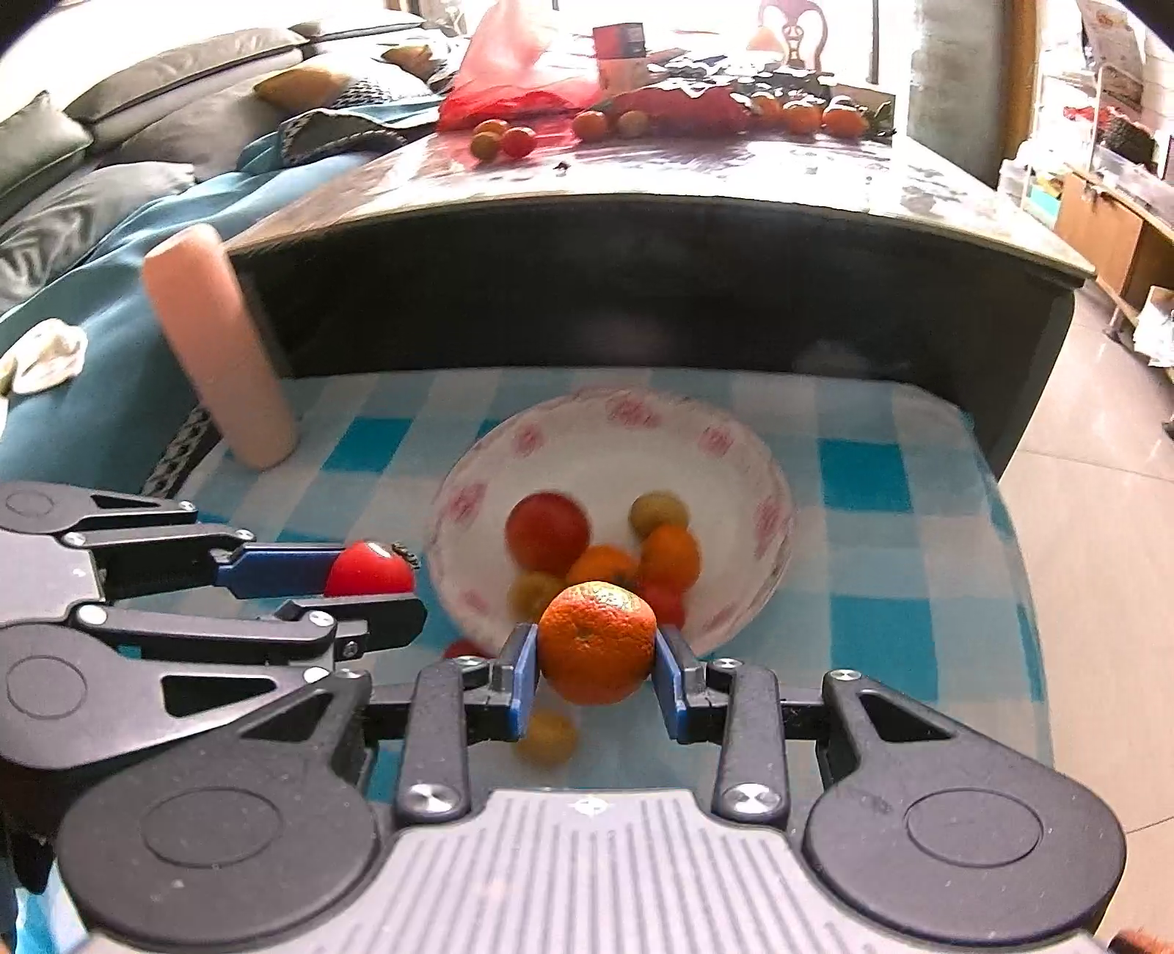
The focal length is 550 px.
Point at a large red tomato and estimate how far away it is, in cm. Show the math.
Pixel: (548, 531)
Opposite edges: (506, 523), (588, 541)
Size in the image = sqrt((588 - 506)**2 + (541 - 523)**2) = 84 px
Real size ~ 3.9 cm
Distance = focal length * real size / size in the image = 550 * 3.9 / 84 = 25.5 cm
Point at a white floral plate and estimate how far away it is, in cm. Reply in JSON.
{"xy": [596, 445], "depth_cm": 32.0}
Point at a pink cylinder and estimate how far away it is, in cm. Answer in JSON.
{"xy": [189, 279], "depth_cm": 24.6}
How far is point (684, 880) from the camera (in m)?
0.045
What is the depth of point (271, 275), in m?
0.353
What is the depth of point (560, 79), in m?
0.558
